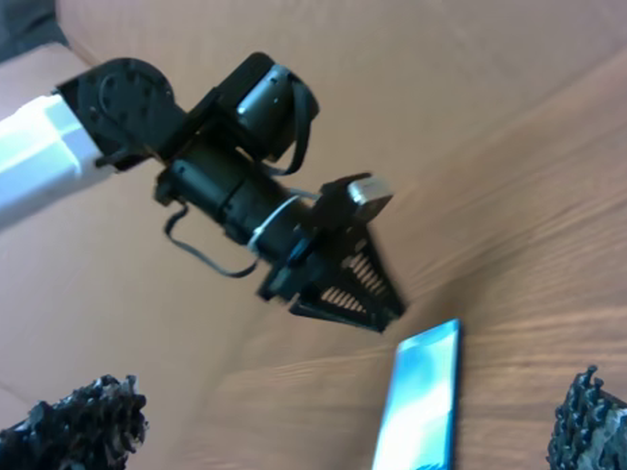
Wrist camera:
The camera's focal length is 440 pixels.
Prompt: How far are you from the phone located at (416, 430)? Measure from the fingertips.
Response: 11 in.

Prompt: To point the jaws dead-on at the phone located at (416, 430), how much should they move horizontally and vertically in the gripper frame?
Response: Right by 2 in, down by 8 in.

